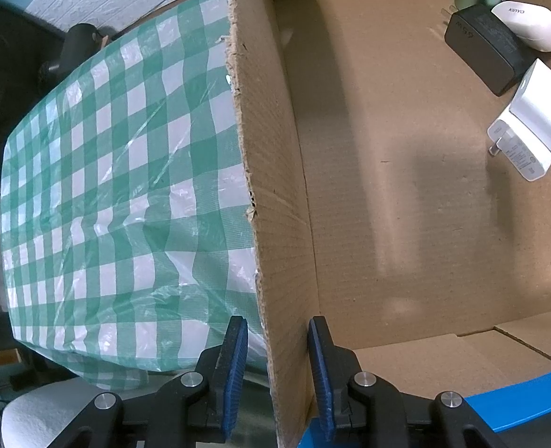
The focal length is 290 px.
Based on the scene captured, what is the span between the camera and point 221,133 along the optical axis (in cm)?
25.0

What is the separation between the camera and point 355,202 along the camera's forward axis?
0.185 meters

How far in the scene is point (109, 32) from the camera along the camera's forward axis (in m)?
0.787

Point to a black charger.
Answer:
(488, 49)

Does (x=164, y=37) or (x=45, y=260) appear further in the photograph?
(x=45, y=260)

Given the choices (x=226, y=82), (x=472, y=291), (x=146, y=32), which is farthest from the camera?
(x=146, y=32)

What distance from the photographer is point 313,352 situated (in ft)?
0.323

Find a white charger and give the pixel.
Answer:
[535, 120]

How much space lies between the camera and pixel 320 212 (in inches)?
7.44

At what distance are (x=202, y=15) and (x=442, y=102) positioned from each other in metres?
0.263

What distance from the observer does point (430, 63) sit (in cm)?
18.0

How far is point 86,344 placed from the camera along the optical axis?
0.272m

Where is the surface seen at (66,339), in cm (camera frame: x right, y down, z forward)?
(-28.0, 14.6, 28.9)

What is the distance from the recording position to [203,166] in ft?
0.837

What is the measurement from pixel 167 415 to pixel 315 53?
240mm

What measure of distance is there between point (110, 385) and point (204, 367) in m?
0.304

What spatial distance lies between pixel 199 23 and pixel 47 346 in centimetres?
47.8

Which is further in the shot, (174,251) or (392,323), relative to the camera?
(174,251)

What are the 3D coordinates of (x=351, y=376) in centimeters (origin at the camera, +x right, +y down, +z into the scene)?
(2.3, 4.6, 7.7)
